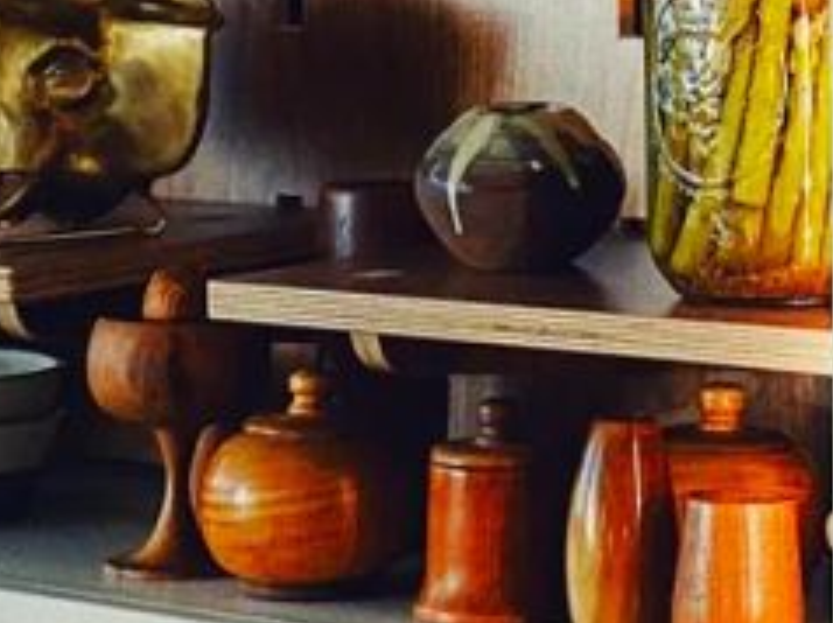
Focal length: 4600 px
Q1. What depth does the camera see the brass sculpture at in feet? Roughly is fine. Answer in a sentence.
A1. The camera sees the brass sculpture at a depth of 7 feet.

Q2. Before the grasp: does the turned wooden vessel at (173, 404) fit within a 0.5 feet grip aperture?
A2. yep

